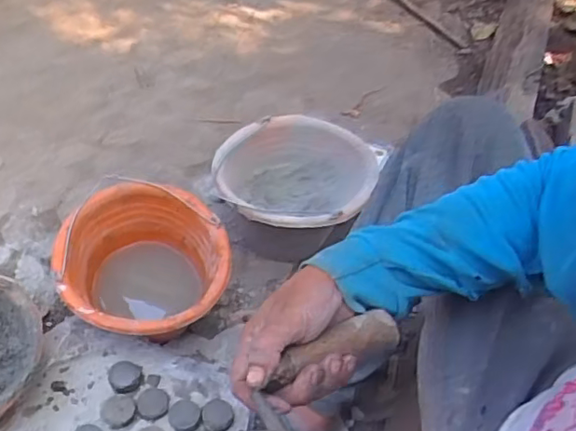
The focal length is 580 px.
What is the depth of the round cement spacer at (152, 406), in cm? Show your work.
Edges: (135, 404), (169, 404)
Actual size ≈ 4.7 cm
Apparent size = 169 - 135 = 34 px
Depth = focal length · actual size / apparent size = 580 · 4.7 / 34 = 80.2 cm
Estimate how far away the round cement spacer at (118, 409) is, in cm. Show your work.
Edges: (100, 411), (136, 411)
Actual size ≈ 5.0 cm
Apparent size = 136 - 100 = 36 px
Depth = focal length · actual size / apparent size = 580 · 5.0 / 36 = 80.6 cm
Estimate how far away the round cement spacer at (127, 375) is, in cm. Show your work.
Edges: (107, 377), (143, 377)
Actual size ≈ 5.1 cm
Apparent size = 143 - 107 = 36 px
Depth = focal length · actual size / apparent size = 580 · 5.1 / 36 = 82.2 cm
